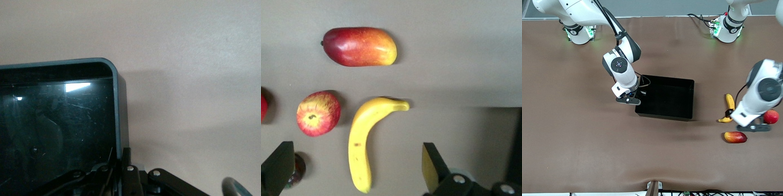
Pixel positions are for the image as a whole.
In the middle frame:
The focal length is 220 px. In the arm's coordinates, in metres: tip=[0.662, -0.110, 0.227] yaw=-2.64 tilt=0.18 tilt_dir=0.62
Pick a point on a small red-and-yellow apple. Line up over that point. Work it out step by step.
Small red-and-yellow apple: at (318, 112)
Spot straight below the gripper: (388, 92)
Offset right in the image ≈ -0.105 m
Offset up in the image ≈ -0.021 m
Image right, in the arm's axes = (cos(yaw), sin(yaw)) = (cos(-2.64), sin(-2.64)) = (-0.877, -0.481)
Image up, in the arm's axes = (-sin(yaw), cos(yaw)) = (0.481, -0.877)
Move = offset right × image right + offset up × image up = -0.105 × (-0.877, -0.481) + (-0.021) × (0.481, -0.877) = (0.082, 0.069) m
Goal = tip + move = (0.662, -0.110) + (0.082, 0.069) = (0.744, -0.041) m
Length of the move = √(0.082² + 0.069²) = 0.107 m
Already lined up (within 0.02 m)? 0.107 ≥ 0.02, so no
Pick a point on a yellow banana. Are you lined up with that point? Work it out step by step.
Yellow banana: at (364, 141)
Spot straight below the gripper: (388, 92)
Offset right in the image ≈ -0.038 m
Offset up in the image ≈ -0.078 m
Image right, in the arm's axes = (cos(yaw), sin(yaw)) = (cos(-2.64), sin(-2.64)) = (-0.877, -0.481)
Image up, in the arm's axes = (-sin(yaw), cos(yaw)) = (0.481, -0.877)
Move = offset right × image right + offset up × image up = -0.038 × (-0.877, -0.481) + (-0.078) × (0.481, -0.877) = (-0.004, 0.087) m
Goal = tip + move = (0.662, -0.110) + (-0.004, 0.087) = (0.658, -0.023) m
Length of the move = √((-0.004)² + 0.087²) = 0.087 m
Lined up (within 0.02 m)? 0.087 ≥ 0.02, so no
